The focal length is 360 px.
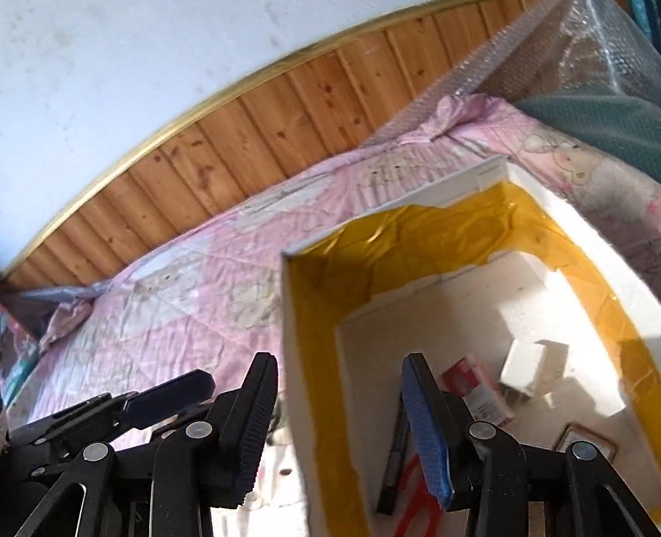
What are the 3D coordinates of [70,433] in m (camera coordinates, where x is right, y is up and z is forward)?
(-0.121, -0.077, 0.120)

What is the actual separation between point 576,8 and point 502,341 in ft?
2.06

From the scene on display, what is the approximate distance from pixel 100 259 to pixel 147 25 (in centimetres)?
55.4

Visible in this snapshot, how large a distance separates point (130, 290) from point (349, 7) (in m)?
0.71

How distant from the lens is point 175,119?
1.865 ft

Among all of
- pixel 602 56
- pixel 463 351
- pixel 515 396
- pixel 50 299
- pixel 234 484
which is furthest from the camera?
pixel 50 299

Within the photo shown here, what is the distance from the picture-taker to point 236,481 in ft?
0.22

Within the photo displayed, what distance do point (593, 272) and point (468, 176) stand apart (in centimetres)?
13.5

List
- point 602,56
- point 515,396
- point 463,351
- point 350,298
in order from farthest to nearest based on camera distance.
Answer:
point 602,56 → point 350,298 → point 463,351 → point 515,396

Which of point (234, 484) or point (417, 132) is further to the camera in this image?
point (417, 132)

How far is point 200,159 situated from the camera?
620mm

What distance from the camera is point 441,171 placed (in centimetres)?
50.6

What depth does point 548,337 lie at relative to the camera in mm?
268

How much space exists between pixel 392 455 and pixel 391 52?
0.58 meters

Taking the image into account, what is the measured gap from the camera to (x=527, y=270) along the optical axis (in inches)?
12.73

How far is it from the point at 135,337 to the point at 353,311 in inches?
17.08

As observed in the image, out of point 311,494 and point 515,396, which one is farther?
point 515,396

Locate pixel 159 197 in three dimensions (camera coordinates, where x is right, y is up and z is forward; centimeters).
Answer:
(-34.8, 14.5, 66.0)

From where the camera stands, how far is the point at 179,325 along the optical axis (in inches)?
20.94

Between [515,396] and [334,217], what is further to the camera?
[334,217]

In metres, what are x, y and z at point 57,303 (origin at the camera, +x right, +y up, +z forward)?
(-0.758, -0.095, 0.776)

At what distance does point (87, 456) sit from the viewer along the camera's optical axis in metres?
0.06

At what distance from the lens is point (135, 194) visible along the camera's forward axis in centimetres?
64.8
